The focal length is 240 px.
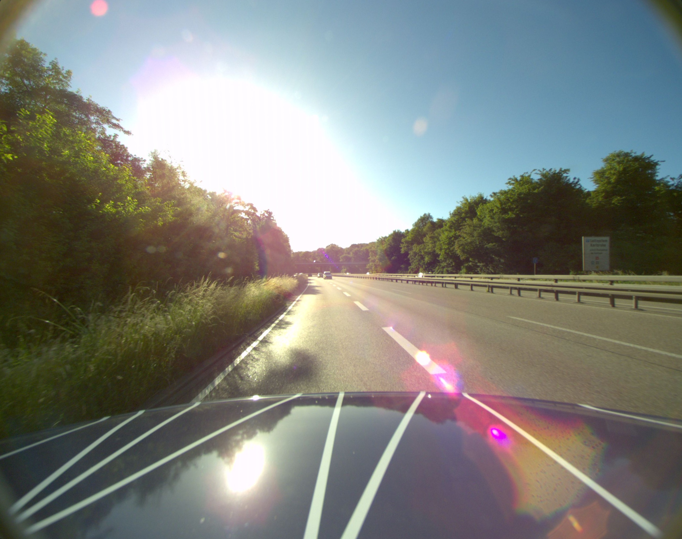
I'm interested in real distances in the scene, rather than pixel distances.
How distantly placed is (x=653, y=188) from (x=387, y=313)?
42.1 metres

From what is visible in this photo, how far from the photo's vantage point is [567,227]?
99.1ft

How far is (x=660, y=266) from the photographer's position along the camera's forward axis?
21.3 metres

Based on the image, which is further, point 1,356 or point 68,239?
point 68,239

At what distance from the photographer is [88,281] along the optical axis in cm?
664

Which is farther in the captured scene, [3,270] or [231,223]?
[231,223]

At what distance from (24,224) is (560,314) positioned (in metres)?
14.8

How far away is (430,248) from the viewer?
58265 mm

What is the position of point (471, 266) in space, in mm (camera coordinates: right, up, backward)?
(22373, 953, -41624)

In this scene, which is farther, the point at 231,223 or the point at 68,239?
the point at 231,223

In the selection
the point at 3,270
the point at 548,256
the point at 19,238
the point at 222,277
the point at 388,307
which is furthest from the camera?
the point at 548,256

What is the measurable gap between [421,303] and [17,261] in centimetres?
1299

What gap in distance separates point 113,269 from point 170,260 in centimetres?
263

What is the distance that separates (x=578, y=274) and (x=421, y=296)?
21.5 meters

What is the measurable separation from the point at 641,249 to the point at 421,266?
37.1m

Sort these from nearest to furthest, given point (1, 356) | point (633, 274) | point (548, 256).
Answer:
point (1, 356) < point (633, 274) < point (548, 256)

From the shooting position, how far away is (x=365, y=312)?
10.1m

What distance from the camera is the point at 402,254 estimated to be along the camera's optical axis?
7890 centimetres

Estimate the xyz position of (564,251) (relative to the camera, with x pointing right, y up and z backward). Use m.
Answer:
(24.25, 2.20, -26.11)

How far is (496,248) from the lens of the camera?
110 ft

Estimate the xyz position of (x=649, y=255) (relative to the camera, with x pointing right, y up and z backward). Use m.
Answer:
(28.69, 1.59, -22.39)

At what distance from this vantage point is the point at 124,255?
8.26 meters

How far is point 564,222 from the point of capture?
28.5 meters
